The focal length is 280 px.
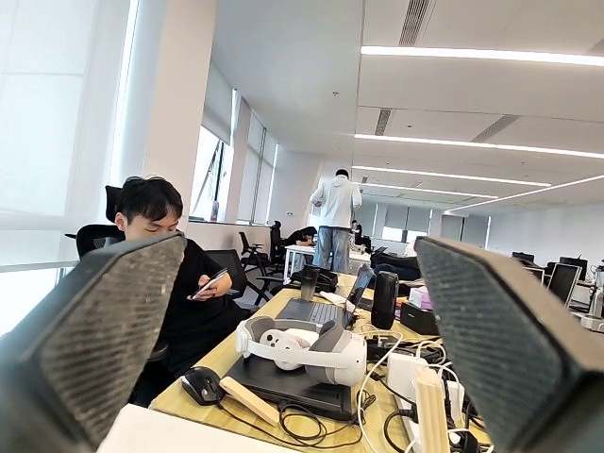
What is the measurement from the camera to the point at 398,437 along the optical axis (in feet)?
1.634

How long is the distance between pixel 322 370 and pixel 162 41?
1.592 meters

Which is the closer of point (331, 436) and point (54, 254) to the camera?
point (331, 436)

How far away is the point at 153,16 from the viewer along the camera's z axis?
136.0cm

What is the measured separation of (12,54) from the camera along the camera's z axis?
1.007 m

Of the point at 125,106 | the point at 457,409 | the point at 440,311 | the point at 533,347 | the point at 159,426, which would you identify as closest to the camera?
the point at 533,347

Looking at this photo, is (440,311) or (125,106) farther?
(125,106)

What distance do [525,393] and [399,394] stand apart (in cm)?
62.9

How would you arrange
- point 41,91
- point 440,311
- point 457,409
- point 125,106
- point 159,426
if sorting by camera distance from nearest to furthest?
point 440,311 < point 159,426 < point 457,409 < point 41,91 < point 125,106

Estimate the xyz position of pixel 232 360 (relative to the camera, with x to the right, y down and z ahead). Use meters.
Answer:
(-0.163, 0.306, 0.691)

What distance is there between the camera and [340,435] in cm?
49.3

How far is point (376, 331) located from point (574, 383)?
1.122 meters

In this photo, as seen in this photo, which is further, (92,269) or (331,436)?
(331,436)

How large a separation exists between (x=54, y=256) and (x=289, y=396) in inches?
53.72

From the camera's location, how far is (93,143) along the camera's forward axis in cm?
139.5

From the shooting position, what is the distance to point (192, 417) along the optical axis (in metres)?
0.487

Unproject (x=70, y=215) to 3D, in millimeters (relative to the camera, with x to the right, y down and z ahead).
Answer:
(-1092, -82, 1363)

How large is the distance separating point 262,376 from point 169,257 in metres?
0.603

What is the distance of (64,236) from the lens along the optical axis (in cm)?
135.5

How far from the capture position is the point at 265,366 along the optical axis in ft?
2.113

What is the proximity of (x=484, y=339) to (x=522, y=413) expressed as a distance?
14 millimetres

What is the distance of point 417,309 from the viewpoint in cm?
118.4

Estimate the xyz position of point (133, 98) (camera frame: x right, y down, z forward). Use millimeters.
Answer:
(-803, -649, 1385)
